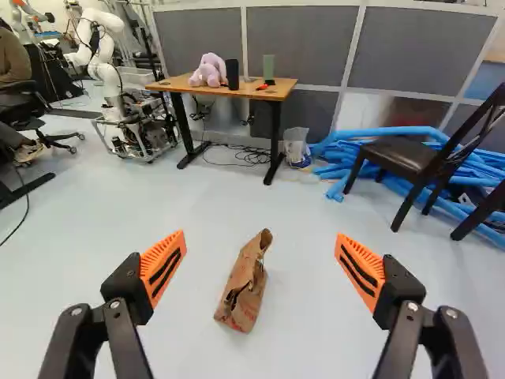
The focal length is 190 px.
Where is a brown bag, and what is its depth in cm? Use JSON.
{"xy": [237, 311], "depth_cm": 69.8}
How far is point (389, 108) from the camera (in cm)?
155.0
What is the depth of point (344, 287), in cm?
99.4
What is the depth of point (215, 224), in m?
1.302
